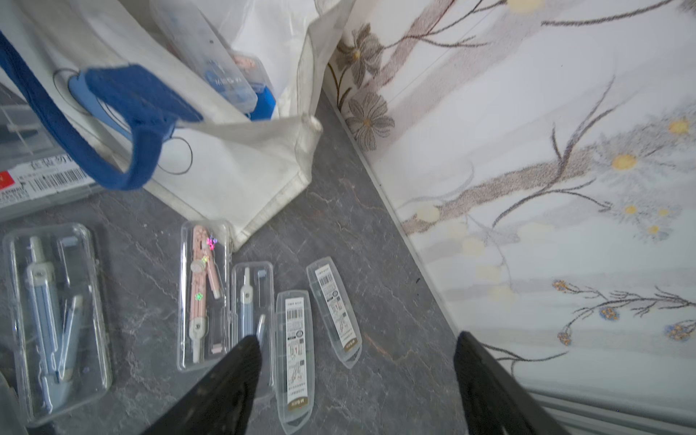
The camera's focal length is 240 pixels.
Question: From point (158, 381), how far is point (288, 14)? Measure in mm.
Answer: Best guess: 366 millimetres.

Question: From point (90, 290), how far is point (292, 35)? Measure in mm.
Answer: Best guess: 302 millimetres.

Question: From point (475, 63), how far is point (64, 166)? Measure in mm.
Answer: Best guess: 478 millimetres.

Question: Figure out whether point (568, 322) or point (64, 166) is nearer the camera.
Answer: Point (64, 166), by the look of it.

